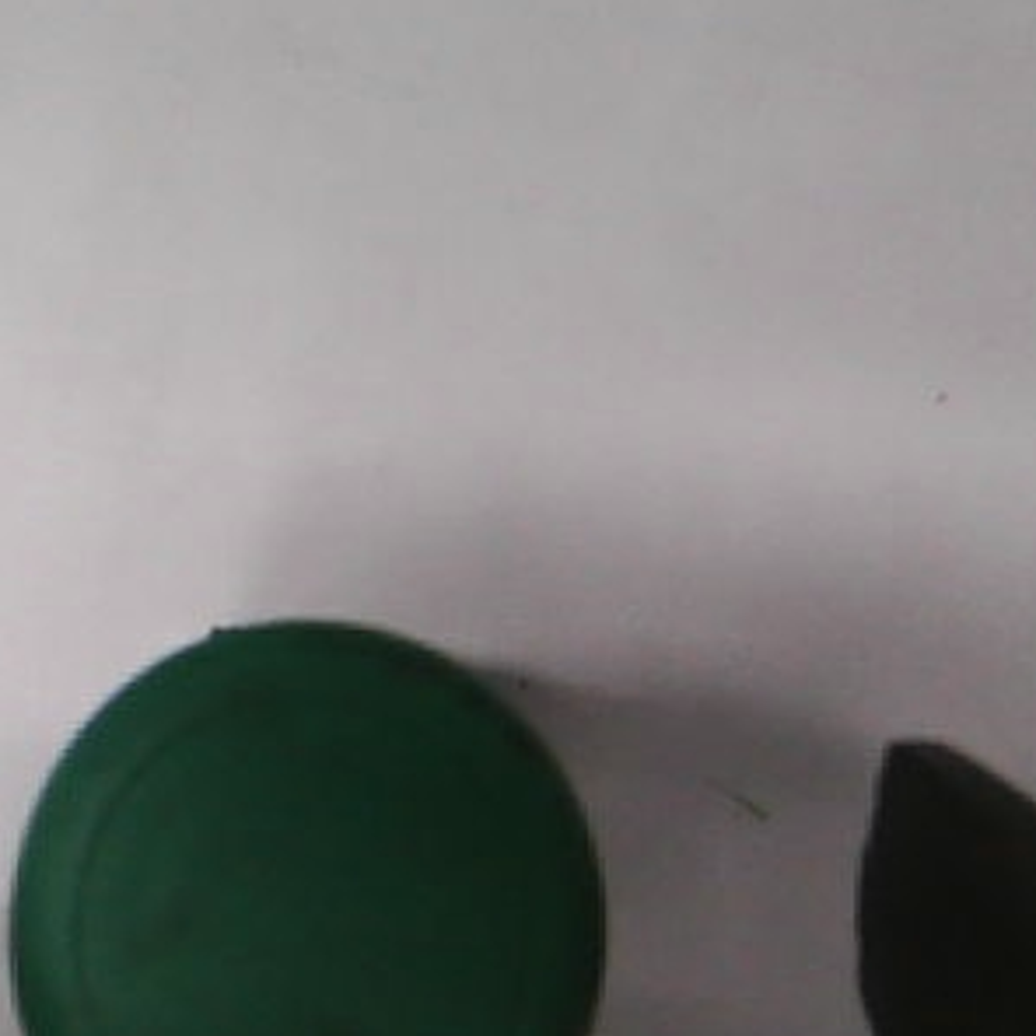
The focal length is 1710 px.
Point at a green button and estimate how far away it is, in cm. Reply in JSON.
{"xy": [309, 904], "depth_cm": 10.2}
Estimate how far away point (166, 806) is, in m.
0.10
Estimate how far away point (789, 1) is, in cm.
19.3
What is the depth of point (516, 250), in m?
0.19
